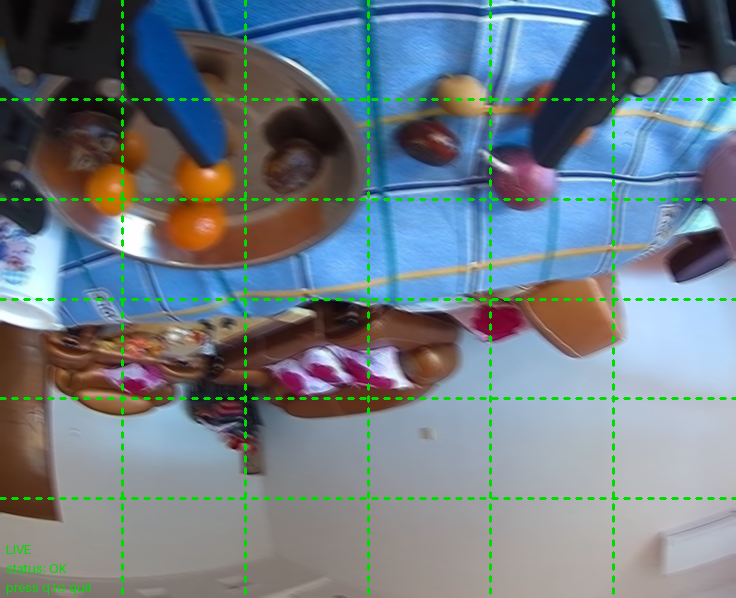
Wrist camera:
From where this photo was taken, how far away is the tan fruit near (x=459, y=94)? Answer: 0.18 metres
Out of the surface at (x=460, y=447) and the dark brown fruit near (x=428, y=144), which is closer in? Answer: the dark brown fruit near (x=428, y=144)
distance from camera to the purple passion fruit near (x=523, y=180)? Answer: 0.23 metres
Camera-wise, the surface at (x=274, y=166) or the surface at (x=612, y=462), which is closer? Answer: the surface at (x=274, y=166)
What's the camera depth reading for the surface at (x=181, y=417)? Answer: 3.64 metres
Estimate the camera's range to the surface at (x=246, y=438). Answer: 3.75 metres
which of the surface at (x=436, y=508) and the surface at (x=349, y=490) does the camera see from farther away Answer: the surface at (x=349, y=490)
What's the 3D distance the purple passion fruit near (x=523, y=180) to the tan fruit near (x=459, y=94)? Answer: 0.08 metres
